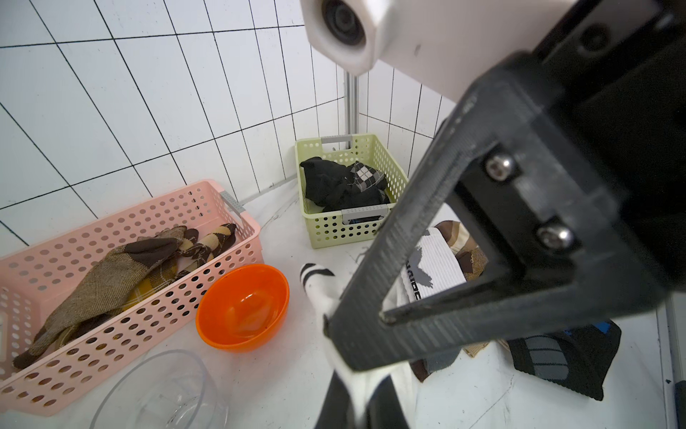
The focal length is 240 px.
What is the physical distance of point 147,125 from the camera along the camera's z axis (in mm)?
397

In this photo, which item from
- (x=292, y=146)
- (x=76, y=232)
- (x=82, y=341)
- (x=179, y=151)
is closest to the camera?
(x=82, y=341)

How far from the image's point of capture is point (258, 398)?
274 mm

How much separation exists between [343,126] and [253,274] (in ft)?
1.755

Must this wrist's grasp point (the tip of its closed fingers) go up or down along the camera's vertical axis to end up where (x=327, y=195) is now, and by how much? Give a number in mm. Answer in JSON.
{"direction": "up", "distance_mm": 85}

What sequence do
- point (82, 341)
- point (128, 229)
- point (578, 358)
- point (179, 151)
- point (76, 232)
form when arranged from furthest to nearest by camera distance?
point (179, 151), point (128, 229), point (76, 232), point (578, 358), point (82, 341)

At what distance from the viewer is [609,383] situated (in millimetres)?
291

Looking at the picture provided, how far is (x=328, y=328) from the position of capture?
78 millimetres

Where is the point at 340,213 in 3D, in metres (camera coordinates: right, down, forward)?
(-0.023, -0.003, 0.400)

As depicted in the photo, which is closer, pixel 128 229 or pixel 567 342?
pixel 567 342

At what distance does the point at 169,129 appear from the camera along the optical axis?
0.421 m

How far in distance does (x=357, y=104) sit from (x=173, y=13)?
17.62 inches

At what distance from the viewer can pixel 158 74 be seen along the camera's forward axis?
0.381m

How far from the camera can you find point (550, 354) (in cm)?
27.6

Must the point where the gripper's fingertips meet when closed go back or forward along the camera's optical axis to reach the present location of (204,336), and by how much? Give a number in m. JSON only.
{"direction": "forward", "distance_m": 0.172}

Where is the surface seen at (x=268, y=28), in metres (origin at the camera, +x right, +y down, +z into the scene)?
(-0.170, -0.345, 0.473)

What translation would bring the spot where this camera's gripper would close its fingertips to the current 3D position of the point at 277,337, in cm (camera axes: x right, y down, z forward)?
(-10.4, 10.3, 22.7)

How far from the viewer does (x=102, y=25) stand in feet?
1.051

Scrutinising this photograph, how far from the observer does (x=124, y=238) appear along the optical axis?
40.6 centimetres

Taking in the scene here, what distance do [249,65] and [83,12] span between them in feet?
0.725

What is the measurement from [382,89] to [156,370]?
658 millimetres

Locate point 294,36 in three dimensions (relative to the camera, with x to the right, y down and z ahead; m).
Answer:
(-0.129, -0.360, 0.518)

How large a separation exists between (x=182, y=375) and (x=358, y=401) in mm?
277

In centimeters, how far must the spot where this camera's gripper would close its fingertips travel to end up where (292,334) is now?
26.5

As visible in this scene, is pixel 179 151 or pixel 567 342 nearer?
pixel 567 342

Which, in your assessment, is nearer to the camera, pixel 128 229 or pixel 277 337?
pixel 277 337

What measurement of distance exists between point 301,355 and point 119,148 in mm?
414
